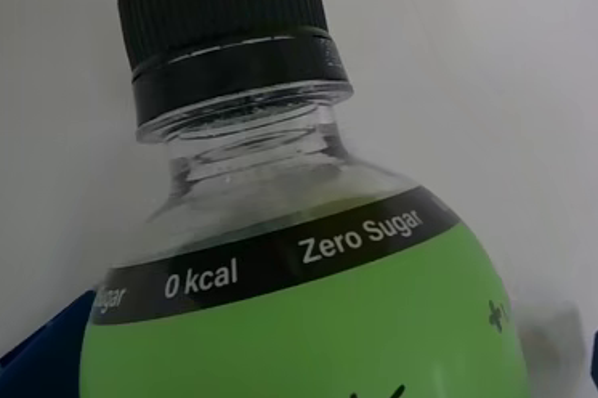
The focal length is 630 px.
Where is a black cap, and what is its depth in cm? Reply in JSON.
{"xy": [185, 28], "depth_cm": 8.4}
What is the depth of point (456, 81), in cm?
14.0
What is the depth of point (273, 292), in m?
0.069
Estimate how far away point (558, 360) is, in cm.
14.1
